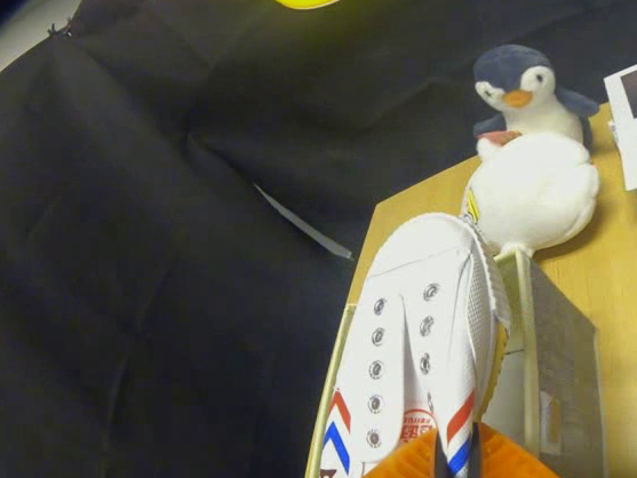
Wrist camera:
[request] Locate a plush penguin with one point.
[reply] x=533, y=156
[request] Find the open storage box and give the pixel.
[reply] x=562, y=372
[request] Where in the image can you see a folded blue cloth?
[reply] I don't see the folded blue cloth anywhere in the frame.
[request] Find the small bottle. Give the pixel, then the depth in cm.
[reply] I don't see any small bottle in this image.
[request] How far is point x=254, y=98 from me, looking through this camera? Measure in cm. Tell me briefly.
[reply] Its depth is about 82.8 centimeters.
